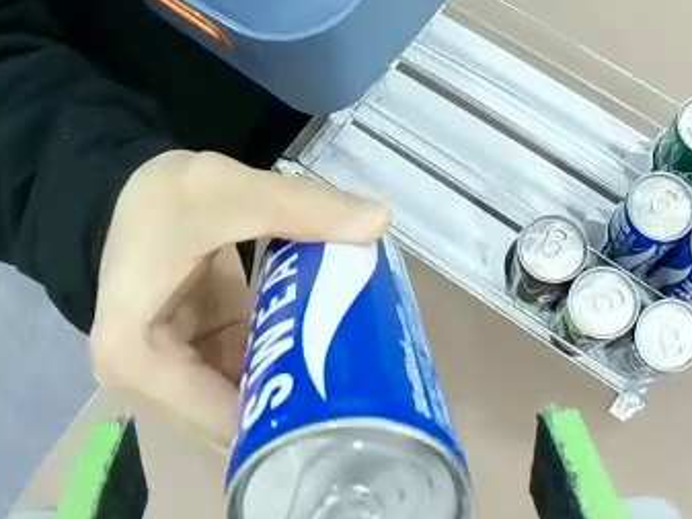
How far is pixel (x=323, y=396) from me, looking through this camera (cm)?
14.9 centimetres
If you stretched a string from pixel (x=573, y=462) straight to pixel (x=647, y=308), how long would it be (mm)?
402 millimetres
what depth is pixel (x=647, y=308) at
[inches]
19.3 inches
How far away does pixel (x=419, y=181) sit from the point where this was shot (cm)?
66.7 centimetres
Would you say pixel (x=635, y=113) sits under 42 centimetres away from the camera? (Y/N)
N
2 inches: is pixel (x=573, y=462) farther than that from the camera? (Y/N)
Y
